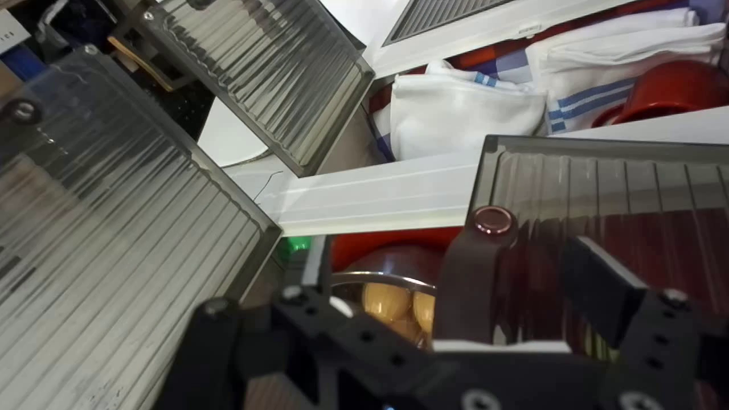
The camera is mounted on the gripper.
### If I'm looking through this camera, how far away is the metal bowl at (393, 278)?
1) 5.8 in 2) 11.4 in 3) 2.9 in 4) 22.3 in
2) 11.4 in

### Does the camera see the spot at pixel (274, 204) at a greater distance than the spot at pixel (356, 69)?
1) Yes 2) No
2) No

### For this image, is the spot at pixel (321, 130) less than 40 in away from the camera?
1) Yes 2) No
1) Yes

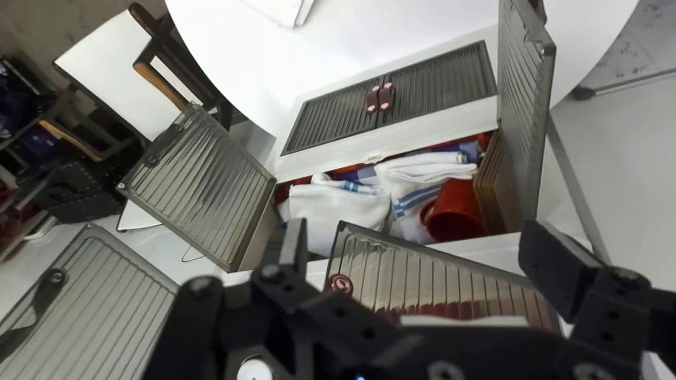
### If I'm looking through this camera, how far away is the spot at pixel (239, 254)?
1) 22.7 in 2) 64.5 in 3) 38.3 in
1) 22.7 in

### Does the camera see the spot at pixel (651, 111) at a greater distance than the red mug at (457, 211)?
1) Yes 2) No
1) Yes

### For this image, is the spot at pixel (433, 126) less than 12 in away from the camera?
1) No 2) Yes
1) No

